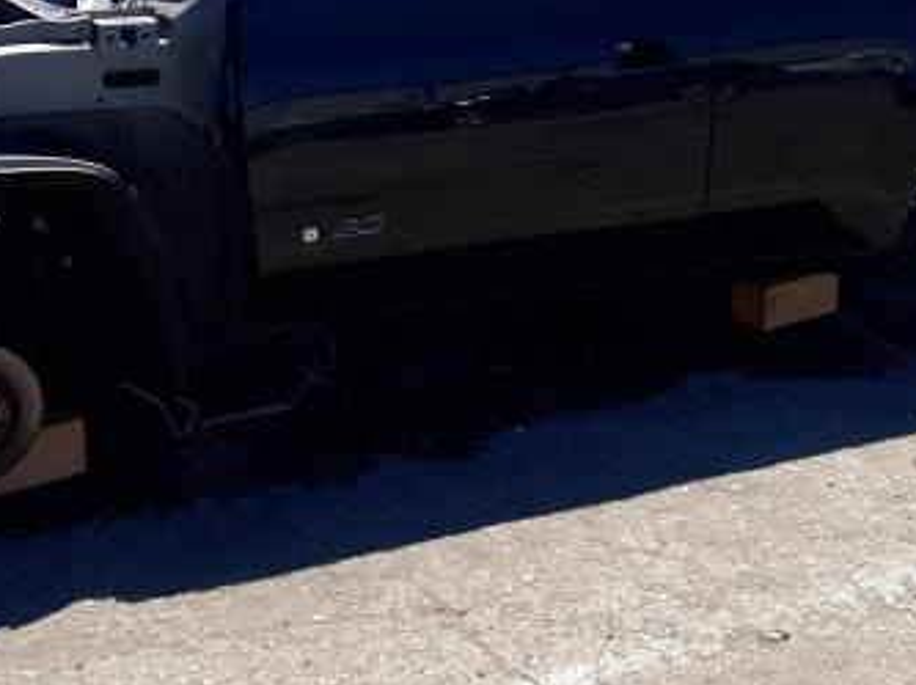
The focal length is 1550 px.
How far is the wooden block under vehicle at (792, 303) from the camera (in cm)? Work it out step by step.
Opposite edges: (731, 310), (839, 297)
Actual size ≈ 36.0 cm
Apparent size = √((839 − 731)² + (310 − 297)²) = 109 px
Distance from the camera = focal length × actual size ÷ apparent size = 1550 × 36.0 ÷ 109 = 511.9 cm
